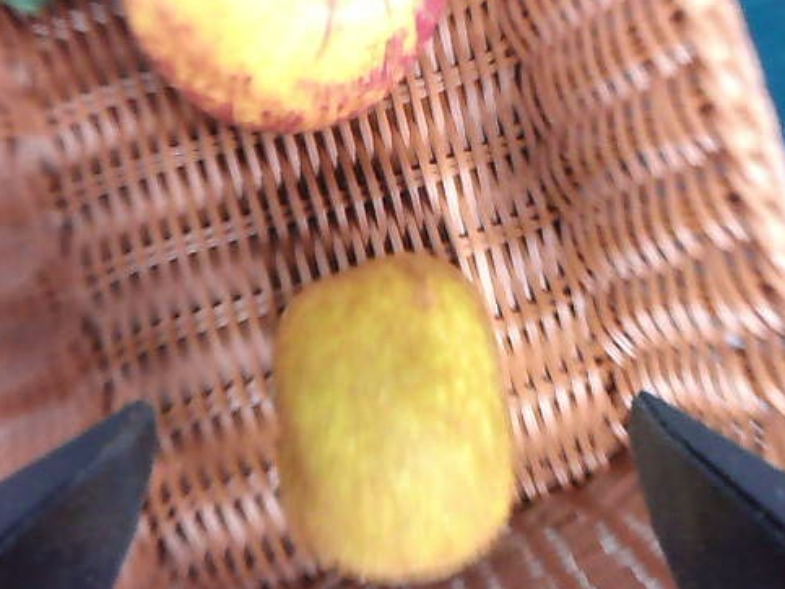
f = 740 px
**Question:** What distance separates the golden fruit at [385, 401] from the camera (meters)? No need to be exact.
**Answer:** About 0.15 m

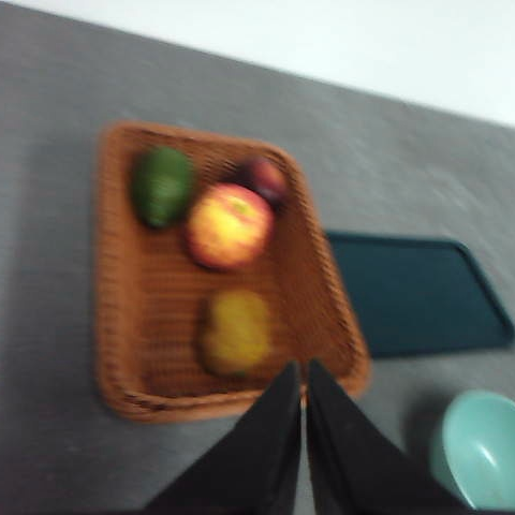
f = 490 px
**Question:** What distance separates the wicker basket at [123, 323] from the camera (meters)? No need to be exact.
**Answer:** About 0.33 m

